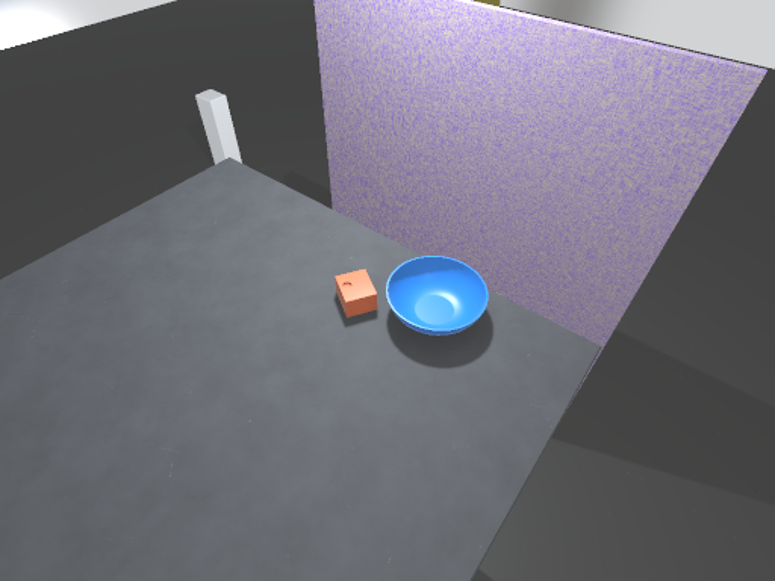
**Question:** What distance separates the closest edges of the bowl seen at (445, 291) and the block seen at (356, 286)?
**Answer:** 1.7 cm

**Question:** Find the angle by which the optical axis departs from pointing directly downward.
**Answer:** 43 deg

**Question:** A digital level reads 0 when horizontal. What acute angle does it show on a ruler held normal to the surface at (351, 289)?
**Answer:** 86 deg

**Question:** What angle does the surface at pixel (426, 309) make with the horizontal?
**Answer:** 0 deg

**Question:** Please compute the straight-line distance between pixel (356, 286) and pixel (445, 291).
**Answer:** 16.1 cm

